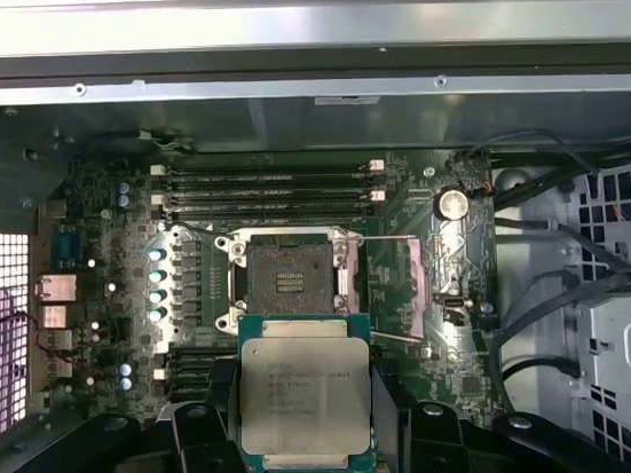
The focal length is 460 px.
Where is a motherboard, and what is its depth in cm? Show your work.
Location: (172, 244)
Opposite edges: (39, 288), (495, 288)
Apparent size = 495 - 39 = 456 px
Physical size ≈ 30.1 cm
Distance = focal length · physical size / apparent size = 460 · 30.1 / 456 = 30.4 cm
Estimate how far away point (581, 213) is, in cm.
31.7
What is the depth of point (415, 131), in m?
0.28
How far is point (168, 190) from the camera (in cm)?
31.1
